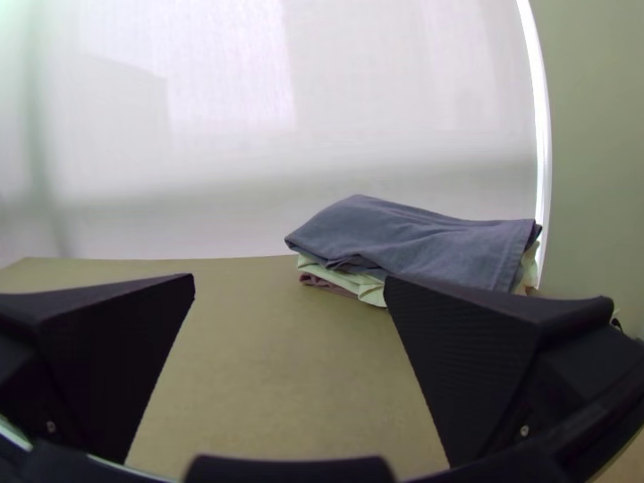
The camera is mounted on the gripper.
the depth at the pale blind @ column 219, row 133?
Around 590mm
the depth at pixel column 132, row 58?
Around 518mm
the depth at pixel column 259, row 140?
Around 597mm
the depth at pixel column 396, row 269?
Around 326mm
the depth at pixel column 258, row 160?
Around 611mm
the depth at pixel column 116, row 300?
Around 59mm
